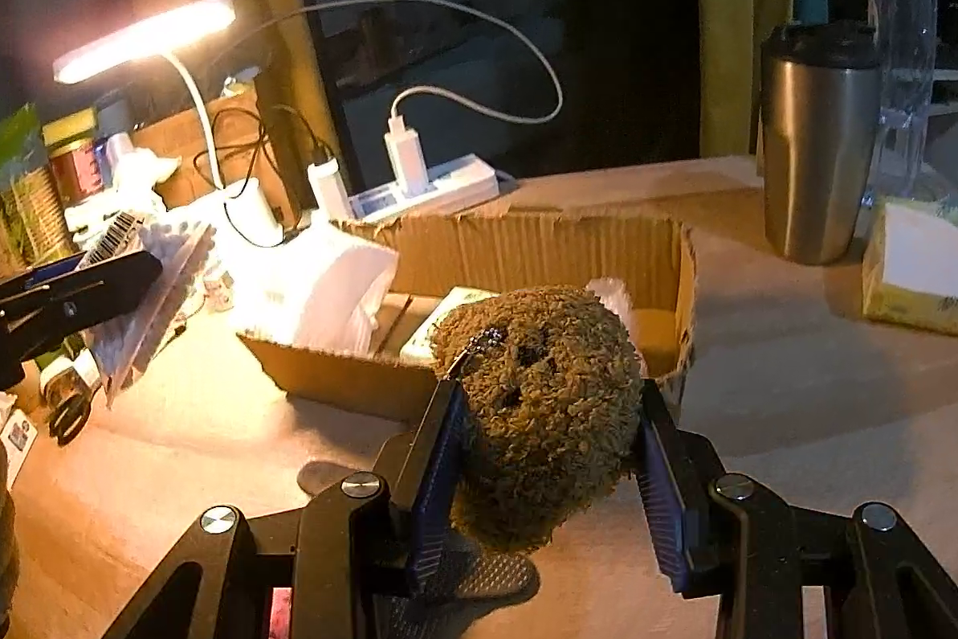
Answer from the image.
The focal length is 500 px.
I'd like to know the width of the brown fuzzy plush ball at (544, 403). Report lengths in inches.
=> About 1.5 inches.
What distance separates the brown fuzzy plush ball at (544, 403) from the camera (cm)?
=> Somewhere near 10.4 centimeters.
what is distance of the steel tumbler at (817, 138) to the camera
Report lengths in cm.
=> Maybe 27.6 centimeters.
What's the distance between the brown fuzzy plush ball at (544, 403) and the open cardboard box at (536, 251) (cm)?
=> roughly 21.7 centimeters
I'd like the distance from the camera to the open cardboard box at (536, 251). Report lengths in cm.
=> Estimated at 31.8 centimeters.
